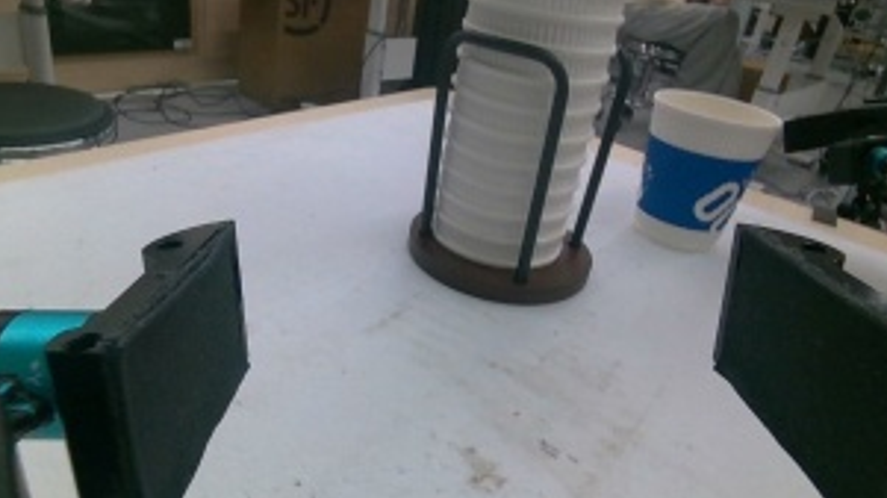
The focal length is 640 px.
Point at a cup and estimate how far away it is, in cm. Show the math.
Position in the image: (711, 131)
Edge pixels: (645, 161), (746, 182)
Size in pixels = sqrt((746 - 645)^2 + (182 - 161)^2) = 103 px
Physical size: about 6.3 cm
Depth = focal length * physical size / size in pixels = 640 * 6.3 / 103 = 39.1 cm
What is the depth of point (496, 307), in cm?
33.1
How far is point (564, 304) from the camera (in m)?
0.34
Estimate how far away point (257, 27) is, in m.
2.63
